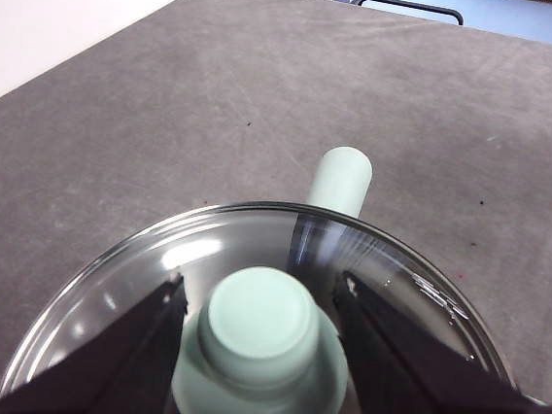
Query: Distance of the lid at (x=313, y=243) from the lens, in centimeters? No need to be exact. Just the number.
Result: 19
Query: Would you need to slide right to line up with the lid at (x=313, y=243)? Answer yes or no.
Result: Yes
